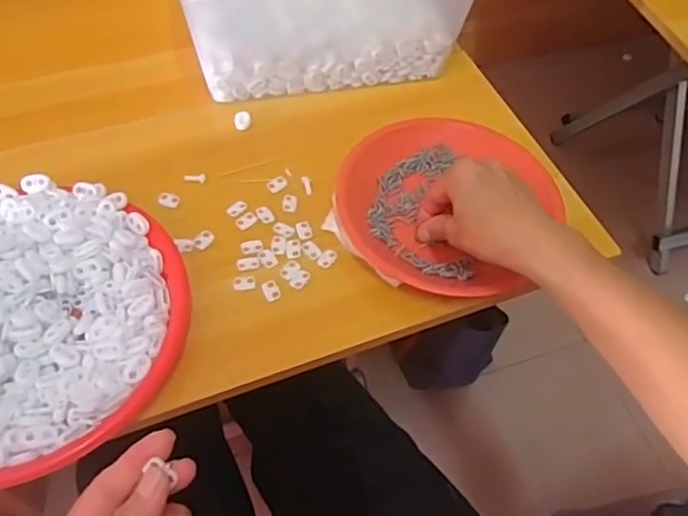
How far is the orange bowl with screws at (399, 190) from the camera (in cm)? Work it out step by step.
Endpoints: (333, 209), (566, 209)
Actual span ≈ 20.4 cm
Span in pixels = 566 - 333 = 233 px
Focal length ≈ 640 px
Depth = focal length · actual span / span in pixels = 640 · 20.4 / 233 = 56.0 cm
